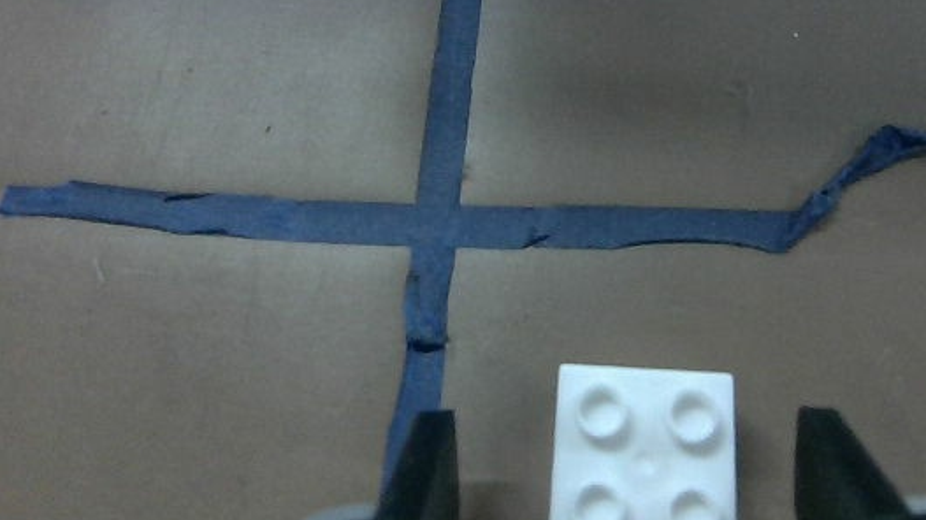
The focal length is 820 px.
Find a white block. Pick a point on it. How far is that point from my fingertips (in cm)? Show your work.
Where the fingertips would meet: at (624, 448), depth ~ 16.0 cm
White block: at (643, 440), depth ~ 14.4 cm
Forward = object depth - fingertip depth = 14.4 - 16.0 = -1.6 cm
Right of the fingertips ~ 0.2 cm
Down from the fingertips ~ -0.7 cm
Straight-line distance = sqrt(forward**2 + right**2 + down**2) = sqrt((-1.6)**2 + 0.2**2 + (-0.7)**2) = 1.8 cm
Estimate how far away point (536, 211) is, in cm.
18.3
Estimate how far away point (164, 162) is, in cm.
19.1
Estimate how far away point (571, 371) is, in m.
0.148
